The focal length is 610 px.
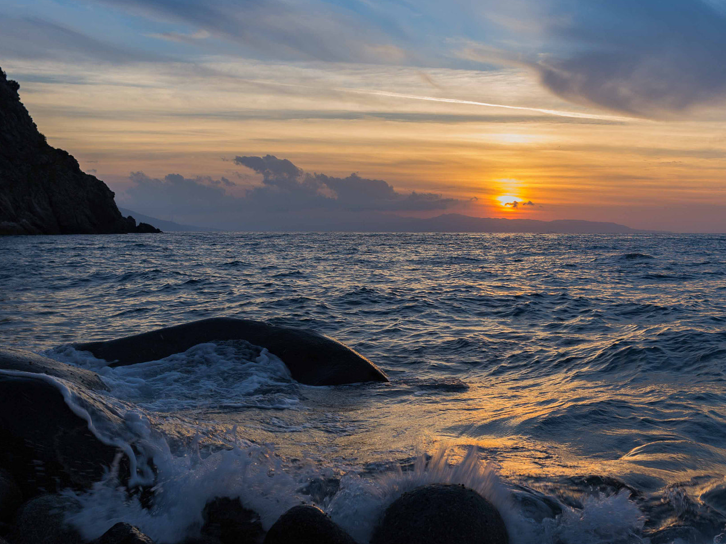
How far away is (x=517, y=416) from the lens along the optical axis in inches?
292

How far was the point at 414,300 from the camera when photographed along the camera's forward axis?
18.3 meters

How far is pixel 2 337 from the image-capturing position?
1141 centimetres

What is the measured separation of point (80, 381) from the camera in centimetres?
703

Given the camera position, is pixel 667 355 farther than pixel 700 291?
No

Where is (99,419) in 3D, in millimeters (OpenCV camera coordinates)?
(-2113, 1201, 5216)

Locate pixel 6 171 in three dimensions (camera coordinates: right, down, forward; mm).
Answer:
(-37709, -10706, 69585)

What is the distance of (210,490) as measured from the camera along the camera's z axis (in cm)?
462

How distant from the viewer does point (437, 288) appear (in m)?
22.1

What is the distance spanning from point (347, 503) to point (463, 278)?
74.1 ft

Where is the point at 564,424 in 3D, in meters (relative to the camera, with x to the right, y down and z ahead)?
(2.40, 1.81, 6.99)

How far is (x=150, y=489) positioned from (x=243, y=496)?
0.71 metres

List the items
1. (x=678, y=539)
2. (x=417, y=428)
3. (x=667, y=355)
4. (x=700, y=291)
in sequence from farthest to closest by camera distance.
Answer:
(x=700, y=291) → (x=667, y=355) → (x=417, y=428) → (x=678, y=539)

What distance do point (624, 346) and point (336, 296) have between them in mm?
10001

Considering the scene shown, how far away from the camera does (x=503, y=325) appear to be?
565 inches

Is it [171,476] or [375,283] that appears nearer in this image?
[171,476]

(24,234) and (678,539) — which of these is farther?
(24,234)

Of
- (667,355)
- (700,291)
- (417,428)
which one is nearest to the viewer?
(417,428)

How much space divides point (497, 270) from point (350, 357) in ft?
74.9

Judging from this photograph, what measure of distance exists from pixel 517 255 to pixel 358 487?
4403cm

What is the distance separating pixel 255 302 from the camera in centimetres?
1735

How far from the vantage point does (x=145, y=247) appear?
49.0 metres

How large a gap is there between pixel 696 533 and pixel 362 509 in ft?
7.97
